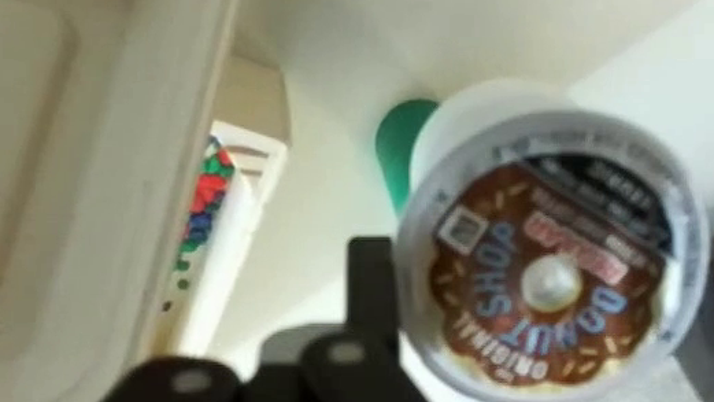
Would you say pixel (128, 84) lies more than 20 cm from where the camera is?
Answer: Yes.
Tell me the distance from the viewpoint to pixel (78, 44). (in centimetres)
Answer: 24.2 cm.
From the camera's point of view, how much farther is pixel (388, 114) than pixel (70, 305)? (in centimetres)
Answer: 10.8 cm.
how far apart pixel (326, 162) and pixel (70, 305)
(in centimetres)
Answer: 13.0 cm.
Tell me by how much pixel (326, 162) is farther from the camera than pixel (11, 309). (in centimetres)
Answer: 11.1 cm.
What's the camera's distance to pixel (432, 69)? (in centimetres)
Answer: 31.5 cm.
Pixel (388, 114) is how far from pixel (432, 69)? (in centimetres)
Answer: 2.0 cm.
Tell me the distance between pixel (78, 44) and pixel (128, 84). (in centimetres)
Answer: 1.7 cm.
